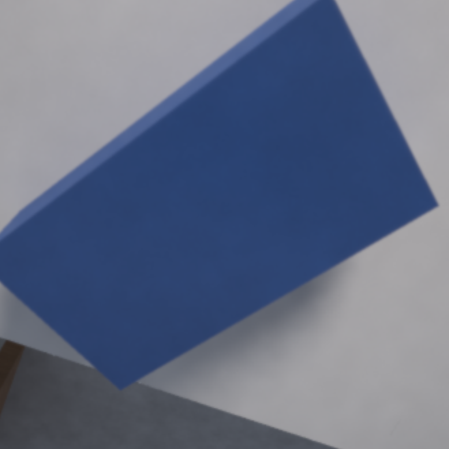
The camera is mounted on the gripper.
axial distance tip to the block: 41 mm
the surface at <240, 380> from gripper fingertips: 105 mm
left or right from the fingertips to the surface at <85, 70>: Left
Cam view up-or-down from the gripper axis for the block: Up
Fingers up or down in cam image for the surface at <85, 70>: Up
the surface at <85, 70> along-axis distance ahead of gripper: 74 mm
